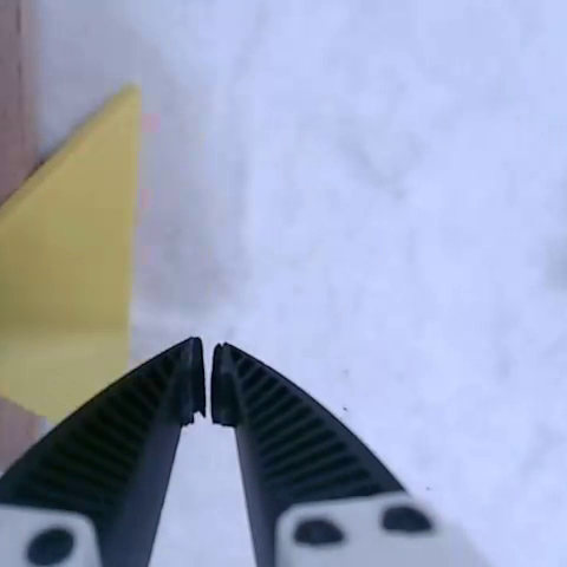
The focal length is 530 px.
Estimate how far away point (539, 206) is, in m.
0.125
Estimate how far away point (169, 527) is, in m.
0.180
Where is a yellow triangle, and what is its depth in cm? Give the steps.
Location: (21, 313)
Opposite edges: (5, 203), (128, 329)
Size in pixels = √((128 − 5)² + (329 − 203)²) = 176 px
Actual size ≈ 4.5 cm
Distance from the camera = focal length × actual size / size in pixels = 530 × 4.5 / 176 = 13.6 cm
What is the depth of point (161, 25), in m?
0.109
